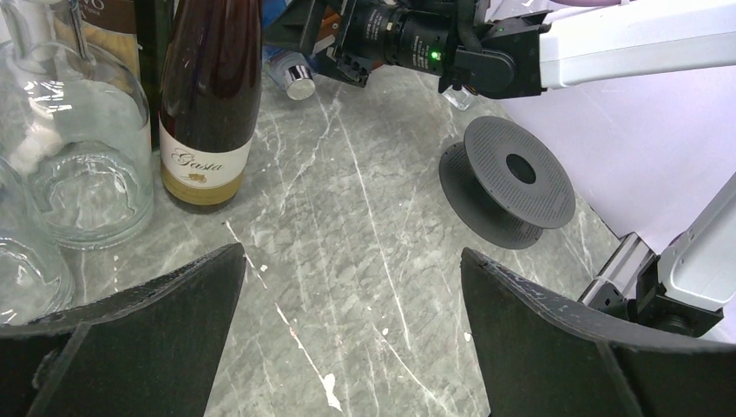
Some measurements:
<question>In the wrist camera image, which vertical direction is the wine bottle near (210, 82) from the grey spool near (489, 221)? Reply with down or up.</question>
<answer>Up</answer>
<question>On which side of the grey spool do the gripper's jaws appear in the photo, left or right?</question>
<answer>Left</answer>
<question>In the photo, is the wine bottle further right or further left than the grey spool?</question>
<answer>Left</answer>
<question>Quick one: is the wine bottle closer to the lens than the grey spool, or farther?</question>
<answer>Closer</answer>
